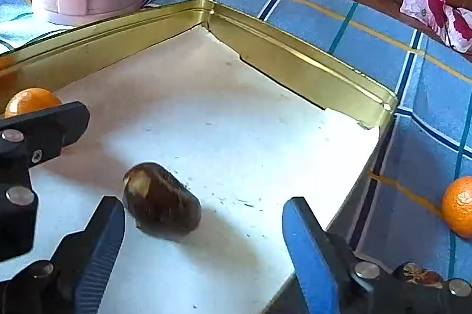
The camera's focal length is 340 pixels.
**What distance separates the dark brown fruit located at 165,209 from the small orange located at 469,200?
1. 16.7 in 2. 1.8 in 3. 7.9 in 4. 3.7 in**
3

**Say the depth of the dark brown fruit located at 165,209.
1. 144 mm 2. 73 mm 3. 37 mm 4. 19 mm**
1

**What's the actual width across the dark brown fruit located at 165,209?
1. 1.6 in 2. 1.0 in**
1

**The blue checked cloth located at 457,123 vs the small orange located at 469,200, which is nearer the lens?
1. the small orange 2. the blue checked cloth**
1

